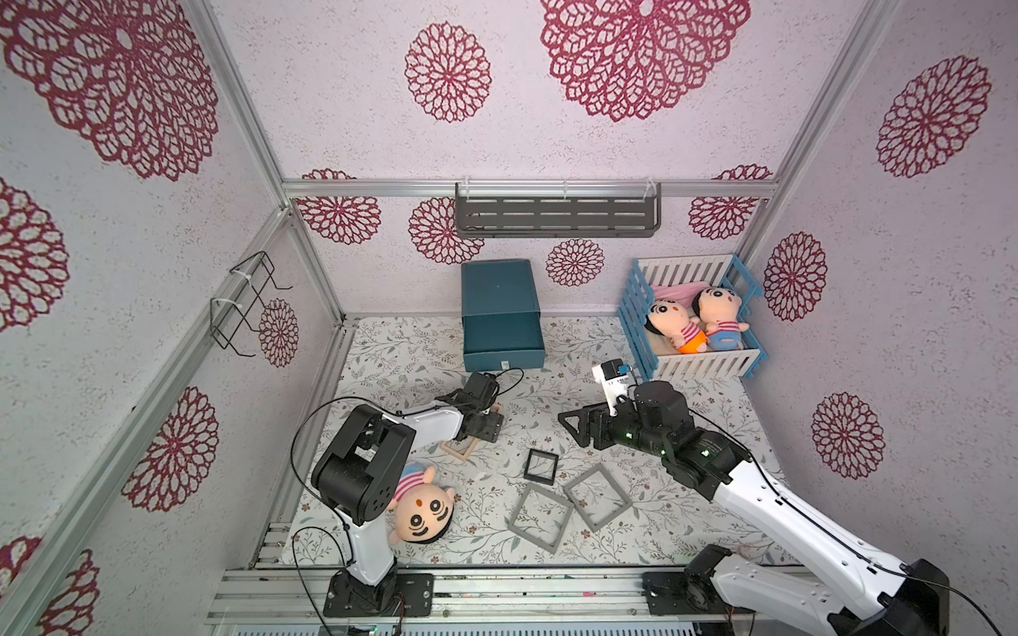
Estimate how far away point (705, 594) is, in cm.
64.9
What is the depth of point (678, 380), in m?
1.084
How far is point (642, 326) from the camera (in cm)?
108.3
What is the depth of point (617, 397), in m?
0.659
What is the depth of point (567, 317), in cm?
124.6
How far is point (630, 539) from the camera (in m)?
0.826
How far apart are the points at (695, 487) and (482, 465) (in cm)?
51.6
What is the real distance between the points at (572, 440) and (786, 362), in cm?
55.9
